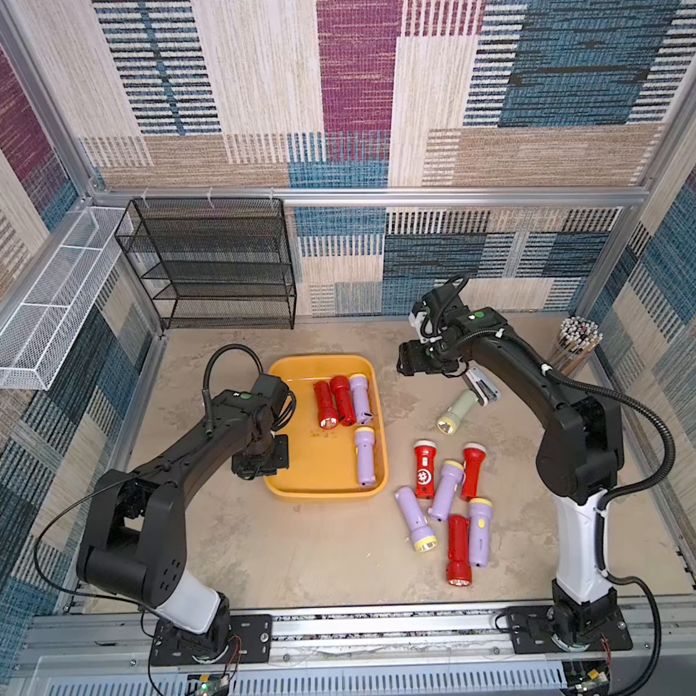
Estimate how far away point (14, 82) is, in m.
0.755
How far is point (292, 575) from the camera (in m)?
0.816
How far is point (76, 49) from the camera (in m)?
0.749
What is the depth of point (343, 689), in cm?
70.9
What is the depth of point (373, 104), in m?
0.826
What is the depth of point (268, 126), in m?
0.853
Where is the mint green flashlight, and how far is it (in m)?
(447, 424), 0.980 m
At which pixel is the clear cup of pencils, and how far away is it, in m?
(579, 336), 0.928 m
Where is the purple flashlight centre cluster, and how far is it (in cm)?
(451, 475), 90.0 cm
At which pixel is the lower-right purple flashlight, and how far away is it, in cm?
(481, 510), 85.5 cm
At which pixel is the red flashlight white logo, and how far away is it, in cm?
(424, 452), 93.6 cm
